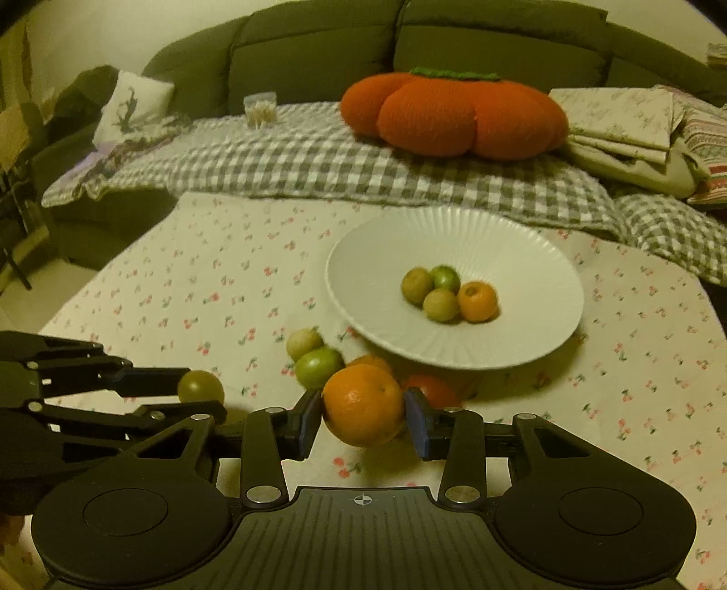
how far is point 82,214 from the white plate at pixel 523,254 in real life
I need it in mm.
approx. 1134mm
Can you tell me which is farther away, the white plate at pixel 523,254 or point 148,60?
point 148,60
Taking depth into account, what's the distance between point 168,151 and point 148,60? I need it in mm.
approx. 981mm
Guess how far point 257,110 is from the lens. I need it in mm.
approx. 591mm
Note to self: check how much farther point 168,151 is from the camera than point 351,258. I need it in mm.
approx. 350mm
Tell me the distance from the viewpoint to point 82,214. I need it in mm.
approx. 735mm
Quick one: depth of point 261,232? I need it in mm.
approx. 401mm
